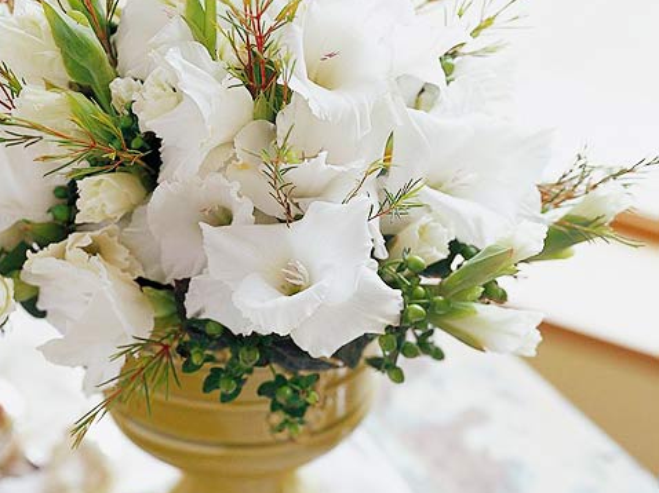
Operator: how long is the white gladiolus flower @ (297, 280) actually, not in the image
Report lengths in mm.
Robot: roughly 90 millimeters
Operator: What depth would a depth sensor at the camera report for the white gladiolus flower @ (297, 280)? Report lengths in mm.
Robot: roughly 823 millimeters
